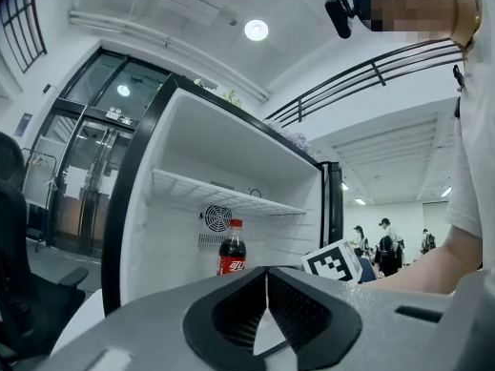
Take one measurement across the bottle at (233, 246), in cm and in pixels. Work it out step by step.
Real size ≈ 5.2 cm
Edges: (220, 246), (244, 246)
Size in the image = 244 − 220 = 24 px
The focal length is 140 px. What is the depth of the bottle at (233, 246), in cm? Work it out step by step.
Depth = focal length × real size / size in the image = 140 × 5.2 / 24 = 30.3 cm
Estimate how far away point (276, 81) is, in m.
3.353
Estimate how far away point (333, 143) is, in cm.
243.2
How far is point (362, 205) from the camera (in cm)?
516.8
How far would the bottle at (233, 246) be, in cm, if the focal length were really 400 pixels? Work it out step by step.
Depth = focal length × real size / size in the image = 400 × 5.2 / 24 = 86.7 cm
